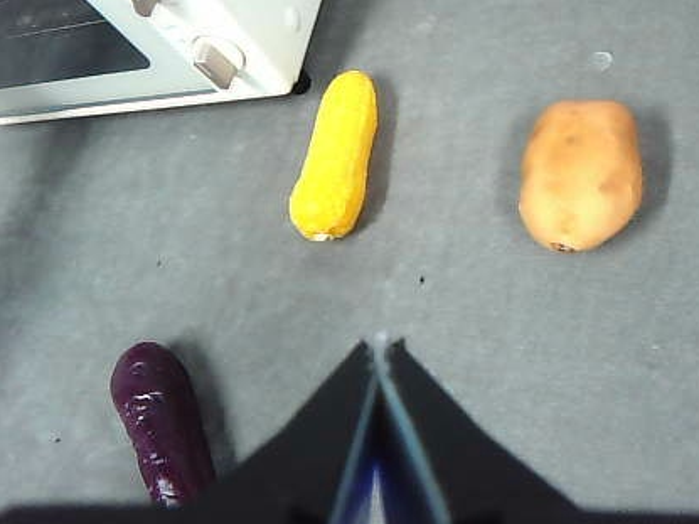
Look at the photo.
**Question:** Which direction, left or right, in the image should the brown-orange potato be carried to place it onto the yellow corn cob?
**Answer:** Left.

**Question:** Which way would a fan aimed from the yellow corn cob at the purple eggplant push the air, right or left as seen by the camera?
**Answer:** Left.

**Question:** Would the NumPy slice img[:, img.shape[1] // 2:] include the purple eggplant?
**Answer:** No.

